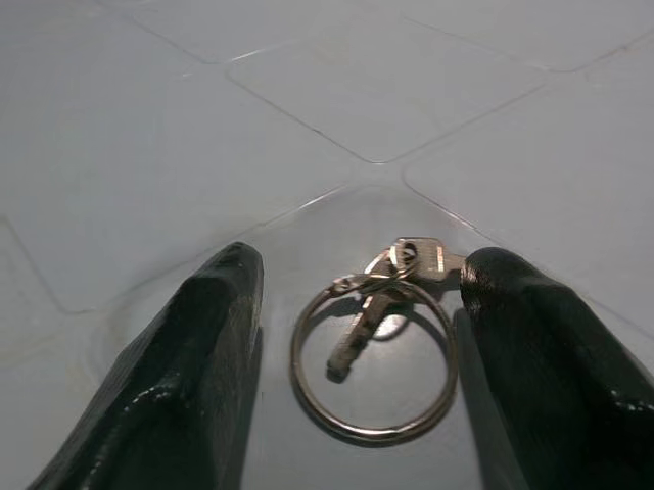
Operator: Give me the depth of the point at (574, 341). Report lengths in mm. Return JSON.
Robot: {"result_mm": 63}
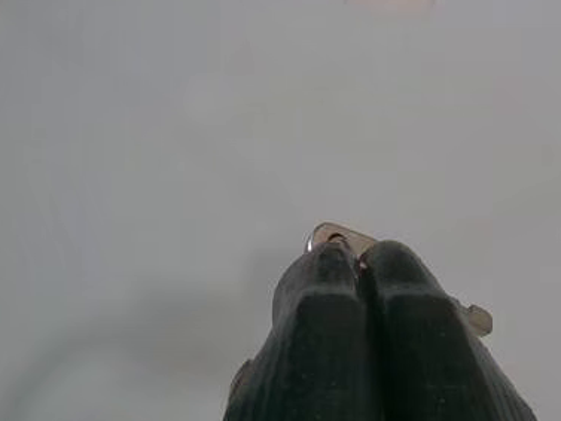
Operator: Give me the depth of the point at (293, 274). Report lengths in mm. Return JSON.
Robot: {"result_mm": 95}
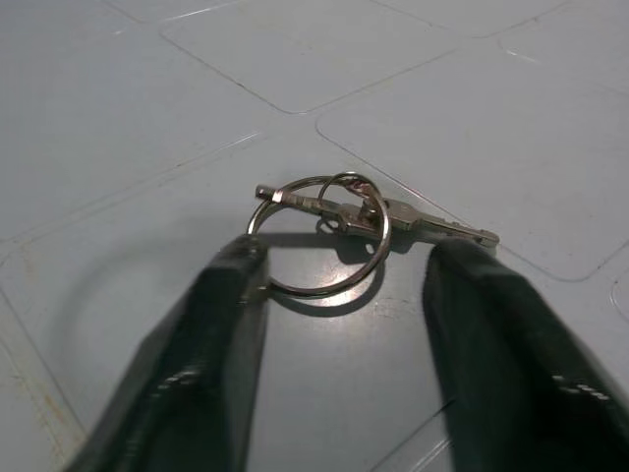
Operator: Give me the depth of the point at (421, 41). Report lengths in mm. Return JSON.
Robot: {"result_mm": 200}
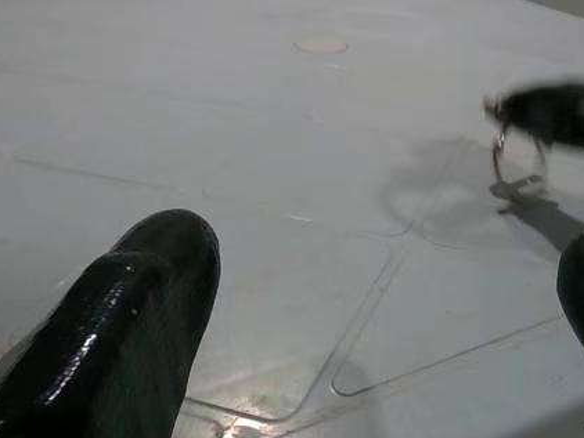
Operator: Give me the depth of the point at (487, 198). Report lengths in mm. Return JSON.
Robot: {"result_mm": 290}
